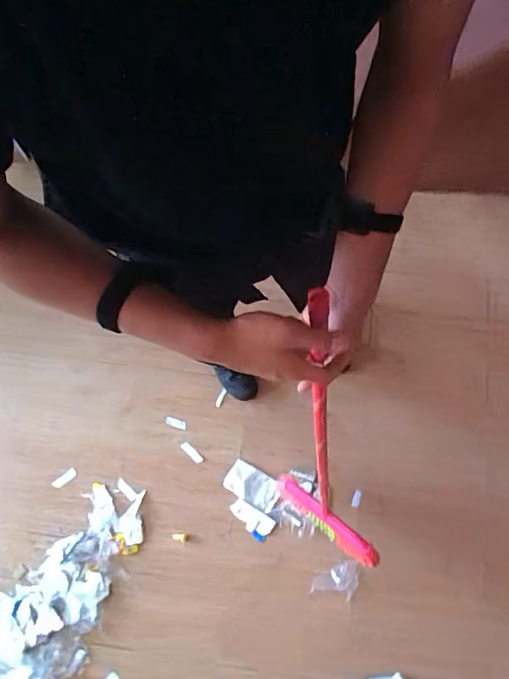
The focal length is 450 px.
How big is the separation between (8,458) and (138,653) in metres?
0.740

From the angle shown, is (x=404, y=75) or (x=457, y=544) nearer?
(x=404, y=75)

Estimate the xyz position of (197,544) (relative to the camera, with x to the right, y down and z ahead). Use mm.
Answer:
(-175, 629, 1387)

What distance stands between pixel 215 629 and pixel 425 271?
128.1cm

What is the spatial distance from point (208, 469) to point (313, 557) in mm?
412

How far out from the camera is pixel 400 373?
1487 mm

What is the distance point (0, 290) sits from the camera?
5.521ft

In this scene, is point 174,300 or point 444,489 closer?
point 174,300

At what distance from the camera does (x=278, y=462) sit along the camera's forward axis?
4.650 feet

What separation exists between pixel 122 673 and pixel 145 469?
56.8 centimetres

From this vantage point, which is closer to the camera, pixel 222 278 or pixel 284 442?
pixel 222 278

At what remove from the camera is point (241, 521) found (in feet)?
4.585

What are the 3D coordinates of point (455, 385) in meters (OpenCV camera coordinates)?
(0.653, 0.149, 1.464)

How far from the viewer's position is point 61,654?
129.1cm

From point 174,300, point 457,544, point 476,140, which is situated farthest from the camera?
point 457,544

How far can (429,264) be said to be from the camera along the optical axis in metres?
1.481

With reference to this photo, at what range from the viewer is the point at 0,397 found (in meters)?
1.583

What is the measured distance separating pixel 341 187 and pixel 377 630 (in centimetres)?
130.0

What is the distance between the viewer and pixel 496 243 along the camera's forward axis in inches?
64.37

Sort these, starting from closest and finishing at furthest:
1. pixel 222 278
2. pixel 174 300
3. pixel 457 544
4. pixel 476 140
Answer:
pixel 174 300 → pixel 222 278 → pixel 476 140 → pixel 457 544

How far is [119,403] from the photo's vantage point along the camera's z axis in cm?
148.1

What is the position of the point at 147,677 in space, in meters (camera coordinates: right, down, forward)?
(-0.308, 0.972, 1.300)

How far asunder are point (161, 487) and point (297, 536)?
1.478 feet
